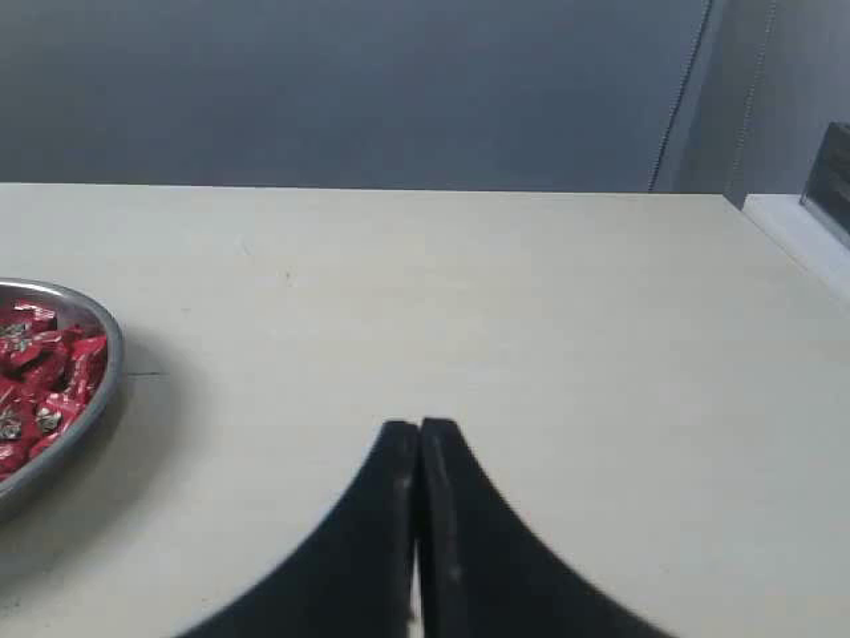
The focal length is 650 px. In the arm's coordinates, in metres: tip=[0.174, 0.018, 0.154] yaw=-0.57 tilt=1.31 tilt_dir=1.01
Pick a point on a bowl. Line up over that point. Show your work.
Bowl: at (75, 309)
Going straight down, the gripper lands: below the image
Offset right in the image: about -0.217 m
Offset up in the image: about 0.257 m
Image right, in the arm's axes = (cos(yaw), sin(yaw)) = (cos(-0.57), sin(-0.57)) = (0.842, -0.540)
Image up, in the arm's axes = (-sin(yaw), cos(yaw)) = (0.540, 0.842)
Move = offset right * image right + offset up * image up = -0.217 * (0.842, -0.540) + 0.257 * (0.540, 0.842) = (-0.044, 0.334) m
New position = tip + move = (0.174, 0.018) + (-0.044, 0.334) = (0.130, 0.352) m
Distance to move = sqrt((-0.044)^2 + 0.334^2) = 0.337 m
Lined up before the move (within 0.02 m)? 0.337 >= 0.02, so no
